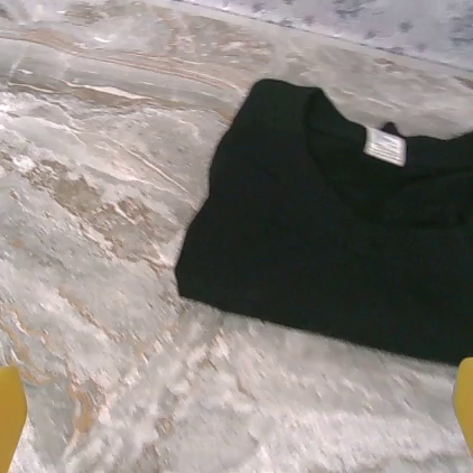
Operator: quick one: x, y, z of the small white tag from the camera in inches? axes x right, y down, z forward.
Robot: (4.2, -2.0, 12.4)
